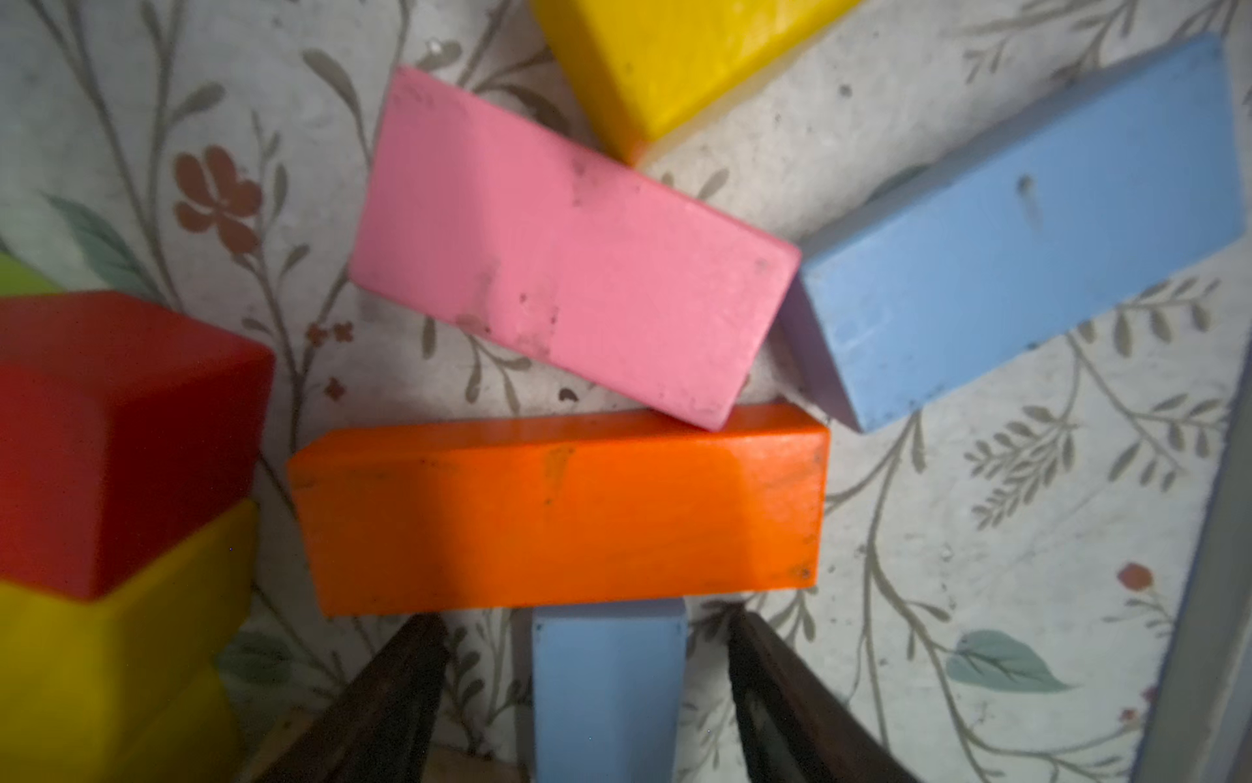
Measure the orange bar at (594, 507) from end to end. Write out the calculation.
Actual size ≈ 8.8 cm
Endpoints: (302, 525), (823, 494)
Apparent size = √((823 − 302)² + (525 − 494)²) = 522 px
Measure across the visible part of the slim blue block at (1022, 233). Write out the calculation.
Actual size ≈ 3.1 cm
Endpoints: (974, 141), (1072, 327)
Apparent size = √((1072 − 974)² + (327 − 141)²) = 210 px
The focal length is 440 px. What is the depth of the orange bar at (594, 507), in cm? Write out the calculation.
Distance = focal length × actual size / apparent size = 440 × 8.8 / 522 = 7.4 cm
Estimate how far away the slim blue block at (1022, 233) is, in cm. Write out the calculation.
Distance = focal length × actual size / apparent size = 440 × 3.1 / 210 = 6.5 cm
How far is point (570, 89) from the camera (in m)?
0.069
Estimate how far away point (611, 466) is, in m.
0.072
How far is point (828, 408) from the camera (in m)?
0.079
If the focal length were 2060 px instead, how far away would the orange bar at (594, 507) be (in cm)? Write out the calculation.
Distance = focal length × actual size / apparent size = 2060 × 8.8 / 522 = 34.7 cm
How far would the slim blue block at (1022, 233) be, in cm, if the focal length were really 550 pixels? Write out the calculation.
Distance = focal length × actual size / apparent size = 550 × 3.1 / 210 = 8.1 cm
